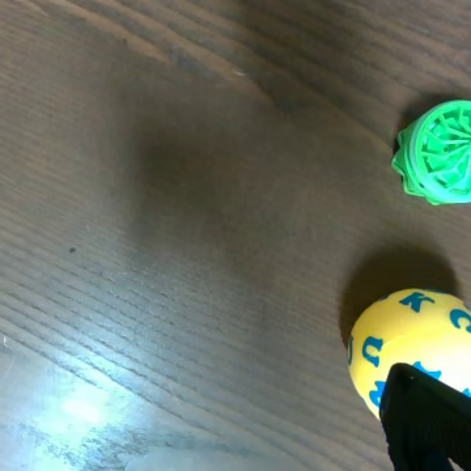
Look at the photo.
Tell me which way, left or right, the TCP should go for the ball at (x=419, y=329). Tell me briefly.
Measured against the claw, the ball at (x=419, y=329) lies right.
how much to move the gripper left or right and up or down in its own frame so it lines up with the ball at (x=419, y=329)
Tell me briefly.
It's 4.1 inches right and 1.6 inches down.
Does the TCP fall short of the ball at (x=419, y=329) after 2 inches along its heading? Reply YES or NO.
YES
